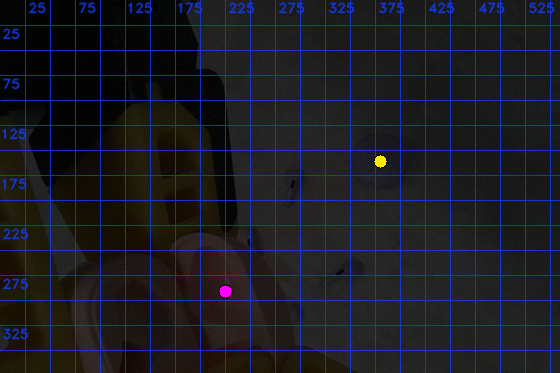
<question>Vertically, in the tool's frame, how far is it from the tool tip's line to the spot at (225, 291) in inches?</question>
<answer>up 0.8 inches</answer>
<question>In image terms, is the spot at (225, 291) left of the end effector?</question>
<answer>yes</answer>
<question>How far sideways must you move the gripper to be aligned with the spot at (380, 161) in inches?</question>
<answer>right 3.4 inches</answer>
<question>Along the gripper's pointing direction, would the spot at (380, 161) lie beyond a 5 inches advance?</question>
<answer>yes</answer>
